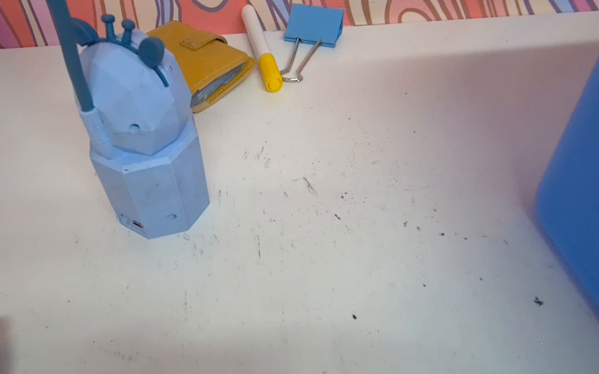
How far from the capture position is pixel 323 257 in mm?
209

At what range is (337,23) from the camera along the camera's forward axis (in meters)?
0.365

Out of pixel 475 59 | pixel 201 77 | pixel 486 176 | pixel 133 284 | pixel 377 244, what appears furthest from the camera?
pixel 475 59

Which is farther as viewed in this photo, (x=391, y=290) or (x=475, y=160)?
(x=475, y=160)

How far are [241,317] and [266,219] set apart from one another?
6.3cm

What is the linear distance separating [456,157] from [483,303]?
0.104 m

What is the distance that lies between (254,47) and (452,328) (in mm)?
270

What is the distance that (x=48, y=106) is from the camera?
289mm

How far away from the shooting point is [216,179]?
245 millimetres

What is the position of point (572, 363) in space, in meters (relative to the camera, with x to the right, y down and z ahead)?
(0.121, 0.076, 0.182)

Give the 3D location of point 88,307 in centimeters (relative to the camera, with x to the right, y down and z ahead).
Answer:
(-11.3, 6.0, 17.5)

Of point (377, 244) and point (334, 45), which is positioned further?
point (334, 45)

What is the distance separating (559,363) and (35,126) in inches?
14.34

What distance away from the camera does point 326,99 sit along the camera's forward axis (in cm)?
31.2

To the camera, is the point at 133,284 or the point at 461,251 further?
the point at 461,251

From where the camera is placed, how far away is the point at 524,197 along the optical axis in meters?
0.250

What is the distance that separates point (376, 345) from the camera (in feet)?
0.584

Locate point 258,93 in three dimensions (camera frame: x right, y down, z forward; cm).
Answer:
(-3.7, -7.3, 31.5)

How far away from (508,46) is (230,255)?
318mm

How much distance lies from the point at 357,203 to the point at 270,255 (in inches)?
2.59

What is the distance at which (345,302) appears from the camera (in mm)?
192

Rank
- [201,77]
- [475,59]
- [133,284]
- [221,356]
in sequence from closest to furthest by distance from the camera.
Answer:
[221,356]
[133,284]
[201,77]
[475,59]

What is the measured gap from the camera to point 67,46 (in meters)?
0.131
